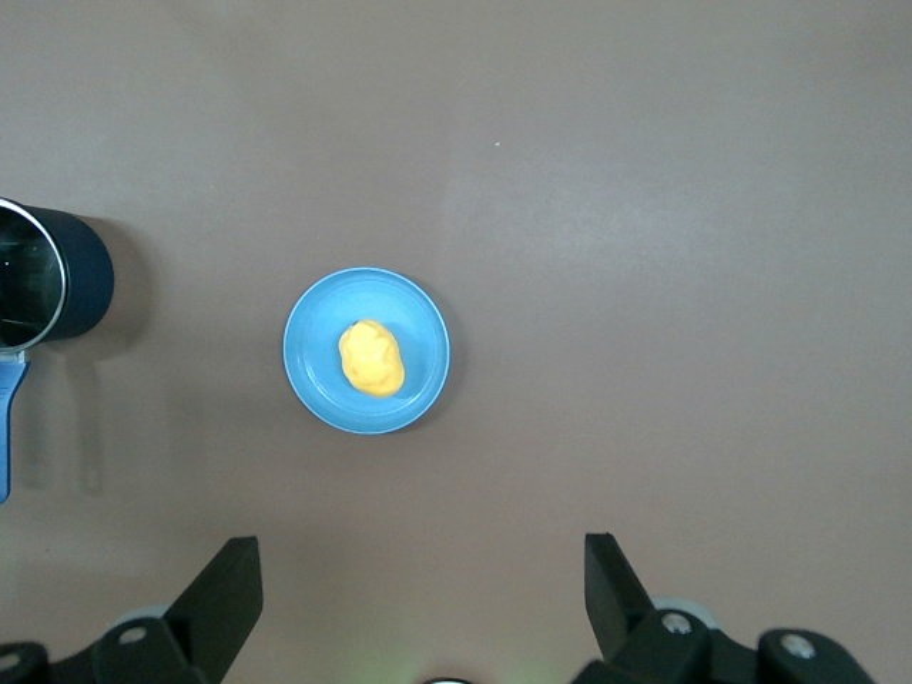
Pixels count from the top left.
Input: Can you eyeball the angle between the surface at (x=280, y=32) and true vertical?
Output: 90 degrees.
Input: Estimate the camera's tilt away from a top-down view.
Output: 8 degrees.
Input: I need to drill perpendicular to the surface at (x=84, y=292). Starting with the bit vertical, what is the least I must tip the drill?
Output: 88 degrees.
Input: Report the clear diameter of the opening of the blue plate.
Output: 7.2 in.
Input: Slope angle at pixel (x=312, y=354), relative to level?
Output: 13 degrees.
